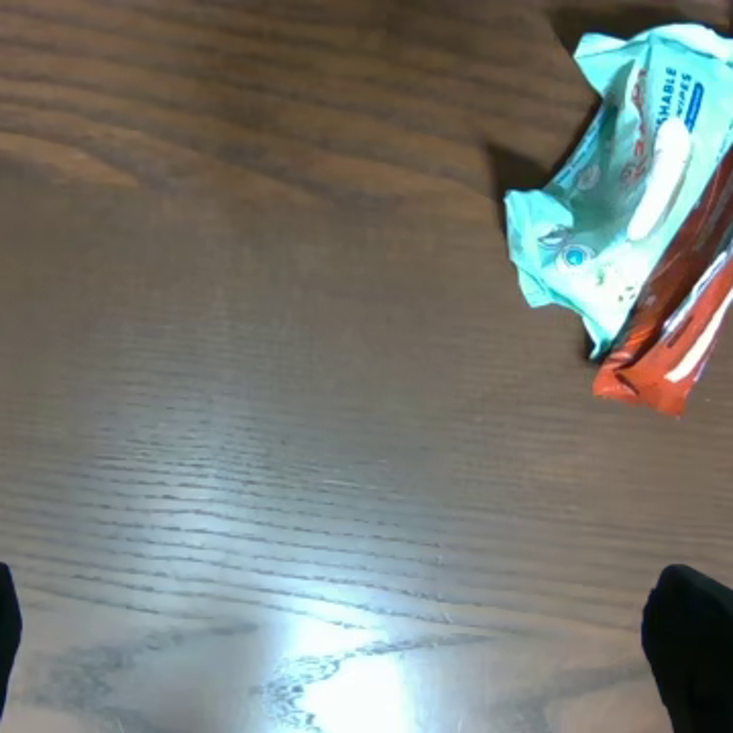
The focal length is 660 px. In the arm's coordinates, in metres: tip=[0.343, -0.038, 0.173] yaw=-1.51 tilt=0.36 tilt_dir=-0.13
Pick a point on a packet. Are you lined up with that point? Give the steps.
Packet: pixel (681, 80)
Going straight down, the gripper lands at: (293, 403)
Error right in the image ≈ 0.133 m
Error up in the image ≈ 0.120 m
Image right, in the arm's axes = (cos(yaw), sin(yaw)) = (cos(-1.51), sin(-1.51)) = (0.061, -0.998)
Image up, in the arm's axes = (-sin(yaw), cos(yaw)) = (0.998, 0.061)
Move = error right × image right + error up × image up = 0.133 × (0.061, -0.998) + 0.120 × (0.998, 0.061) = (0.128, -0.125) m
Goal = tip + move = (0.343, -0.038) + (0.128, -0.125) = (0.471, -0.163) m
Distance to move = √(0.128² + (-0.125)²) = 0.179 m
Lined up (within 0.02 m)? 0.179 ≥ 0.02, so no
